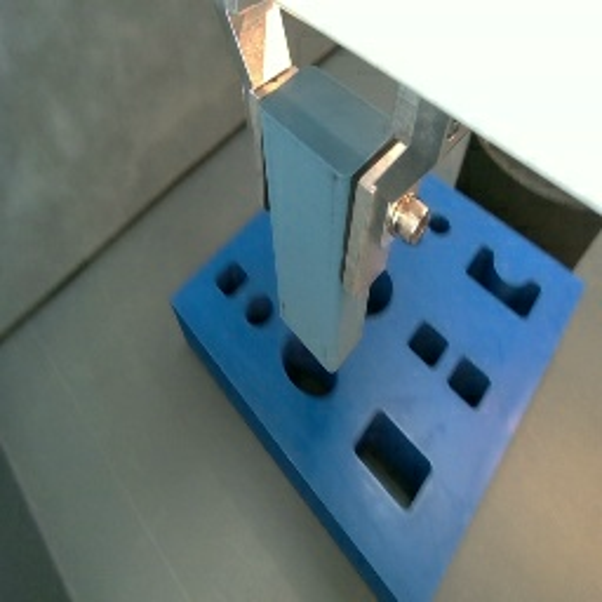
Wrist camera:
Ranking the spot at (201, 62) and the spot at (299, 422) by distance from the camera, which comes out farther? Tell me briefly.
The spot at (201, 62), I'd say.
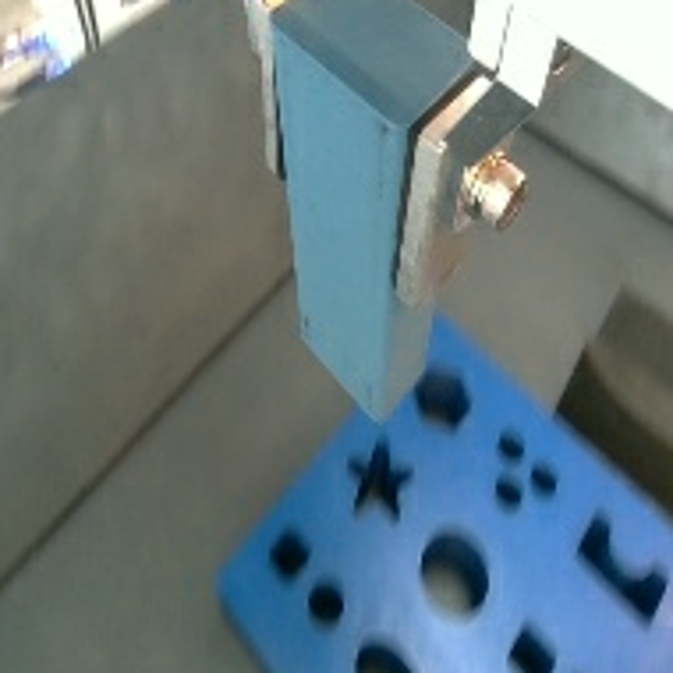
Ranking the spot at (440, 575) and the spot at (175, 292) by distance from the camera, which comes out farther? Tell me briefly.
The spot at (175, 292), I'd say.
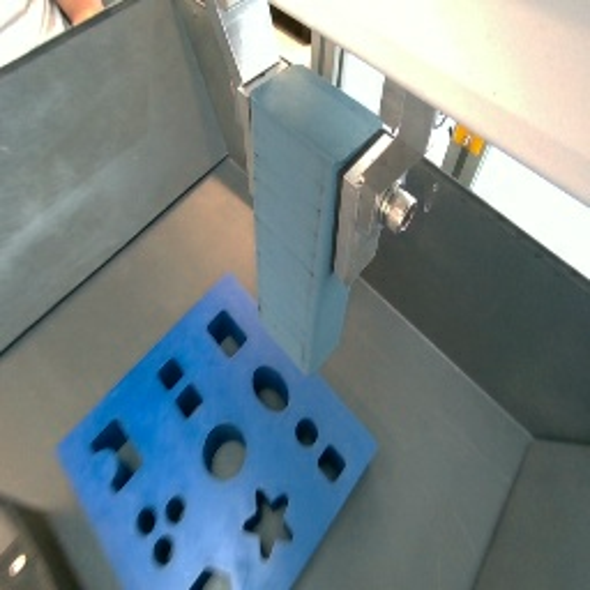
Ranking the spot at (330, 217) and the spot at (35, 111) by distance from the camera, which comes out farther? Tell me briefly.
The spot at (35, 111), I'd say.
